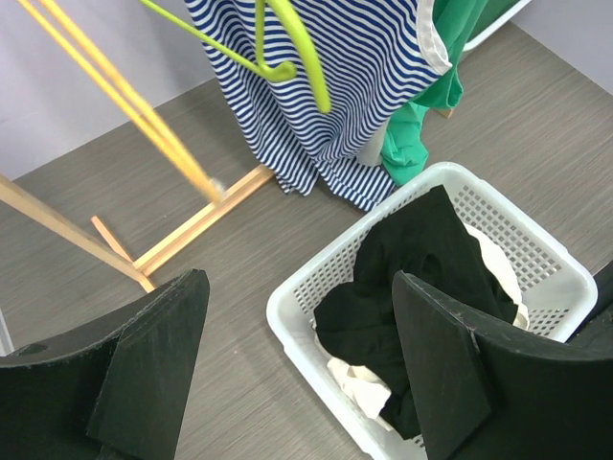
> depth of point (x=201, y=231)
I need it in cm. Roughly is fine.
About 61cm.
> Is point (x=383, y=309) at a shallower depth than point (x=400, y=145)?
yes
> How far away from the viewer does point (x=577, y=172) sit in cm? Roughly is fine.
It's 64cm away.
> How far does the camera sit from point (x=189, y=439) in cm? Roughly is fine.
Looks like 49cm.
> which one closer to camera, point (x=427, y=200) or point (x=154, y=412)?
Point (x=154, y=412) is nearer the lens.
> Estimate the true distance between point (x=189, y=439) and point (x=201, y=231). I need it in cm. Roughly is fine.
Looks like 30cm.
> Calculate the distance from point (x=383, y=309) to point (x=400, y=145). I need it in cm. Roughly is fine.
~28cm
